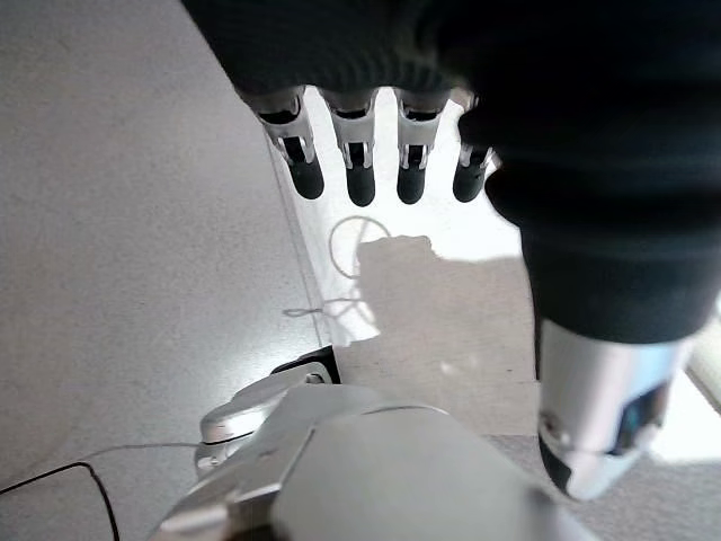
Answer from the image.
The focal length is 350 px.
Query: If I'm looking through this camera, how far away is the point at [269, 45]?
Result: Approximately 8.3 cm
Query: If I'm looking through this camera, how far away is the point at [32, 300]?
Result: Approximately 65.6 cm
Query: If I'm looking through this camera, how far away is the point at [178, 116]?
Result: Approximately 64.1 cm
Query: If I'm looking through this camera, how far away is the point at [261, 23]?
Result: Approximately 8.0 cm
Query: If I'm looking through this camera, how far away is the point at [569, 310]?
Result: Approximately 7.1 cm
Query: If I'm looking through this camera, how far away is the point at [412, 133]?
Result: Approximately 17.3 cm
